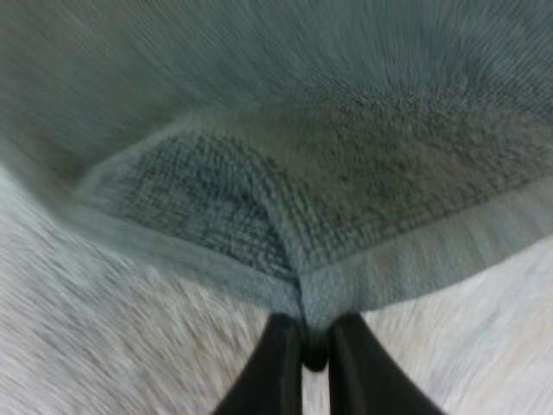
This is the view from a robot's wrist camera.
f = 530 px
<question>dist the spot at 220,392 to the spot at 445,337 in cm? Number only.</question>
<answer>9.0</answer>
<question>How far off is the spot at 445,337 from whoever took this picture in cm? Number only.</question>
<answer>20.8</answer>
<question>distance from camera to the spot at 532,380 in cm? Number only.</question>
<answer>21.0</answer>
<question>What's the camera's distance to the spot at 435,316 in cm? Number only.</question>
<answer>20.7</answer>
<question>Report the depth value at the spot at 220,392. (in cm) Number only.</question>
<answer>20.5</answer>
<question>From the camera, how far is the spot at 497,396 in cm? Number only.</question>
<answer>21.1</answer>
<question>Looking at this photo, what's the depth of the spot at 513,291 in cm? Number only.</question>
<answer>20.8</answer>
